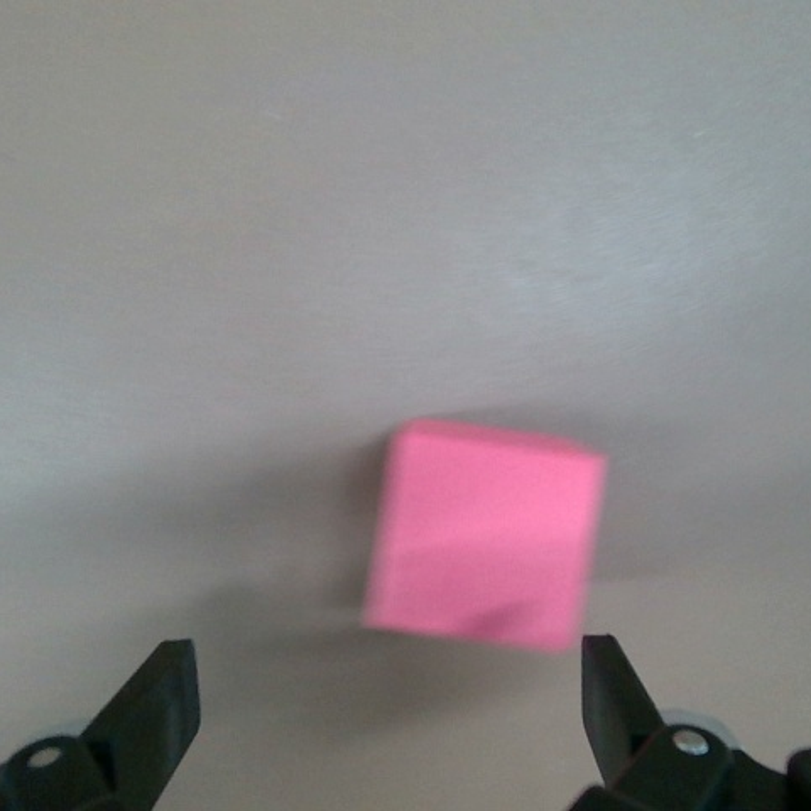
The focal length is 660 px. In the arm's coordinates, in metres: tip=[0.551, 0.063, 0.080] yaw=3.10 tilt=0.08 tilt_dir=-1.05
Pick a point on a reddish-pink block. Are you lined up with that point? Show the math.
Reddish-pink block: pixel (487, 536)
Where the gripper would land: (400, 608)
Error right in the image ≈ 0.025 m
Error up in the image ≈ 0.021 m
Image right, in the arm's axes = (cos(yaw), sin(yaw)) = (cos(3.10), sin(3.10)) = (-0.999, 0.042)
Image up, in the arm's axes = (-sin(yaw), cos(yaw)) = (-0.042, -0.999)
Move = error right × image right + error up × image up = 0.025 × (-0.999, 0.042) + 0.021 × (-0.042, -0.999) = (-0.026, -0.020) m
New position = tip + move = (0.551, 0.063) + (-0.026, -0.020) = (0.525, 0.043) m
Distance to move = √((-0.026)² + (-0.020)²) = 0.033 m
Lined up (within 0.02 m)? 0.033 ≥ 0.02, so no
